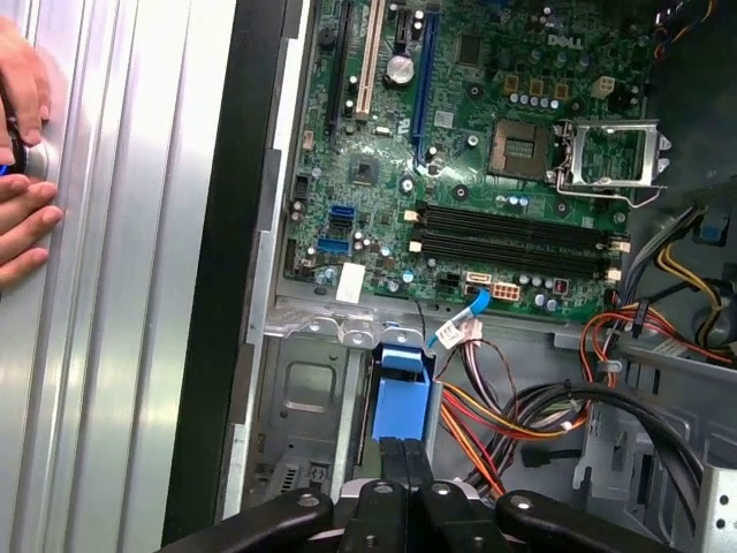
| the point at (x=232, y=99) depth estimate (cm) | 17.0 |
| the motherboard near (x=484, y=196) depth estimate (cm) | 33.0 |
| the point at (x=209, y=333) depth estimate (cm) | 17.1 |
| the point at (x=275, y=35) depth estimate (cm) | 17.1 |
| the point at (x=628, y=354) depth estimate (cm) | 30.4 |
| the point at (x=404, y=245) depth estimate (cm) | 32.8 |
